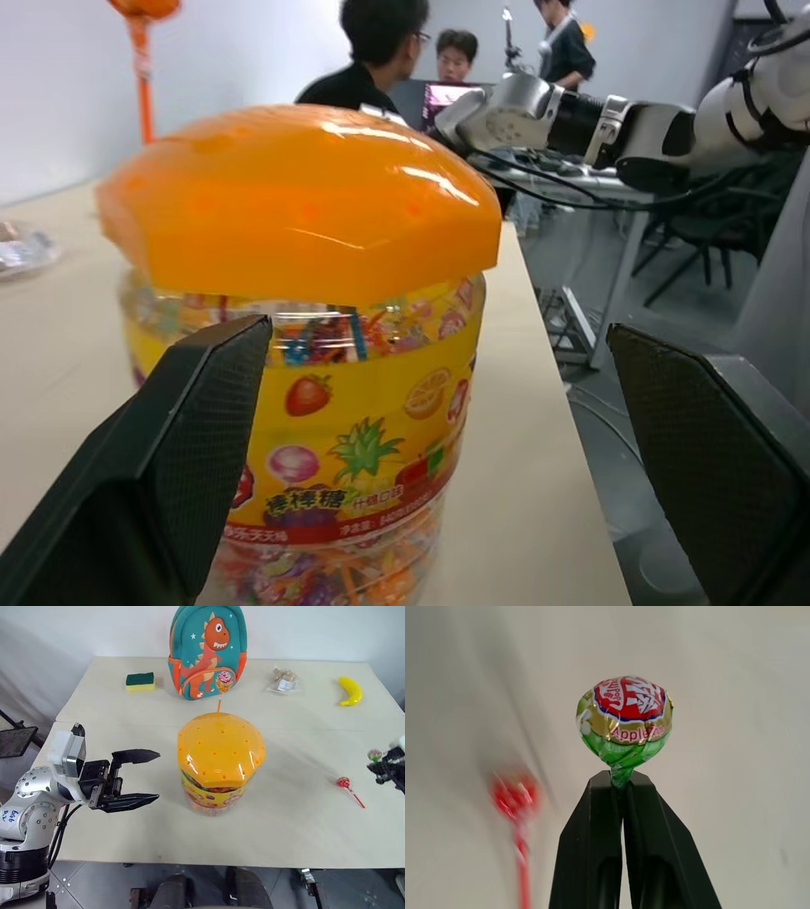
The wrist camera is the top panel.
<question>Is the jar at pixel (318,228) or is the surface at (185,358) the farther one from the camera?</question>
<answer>the jar at pixel (318,228)</answer>
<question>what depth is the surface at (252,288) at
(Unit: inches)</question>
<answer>4.7 in</answer>
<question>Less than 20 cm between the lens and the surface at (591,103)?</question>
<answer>nope</answer>
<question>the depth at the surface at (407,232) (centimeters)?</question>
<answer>12.7 cm</answer>
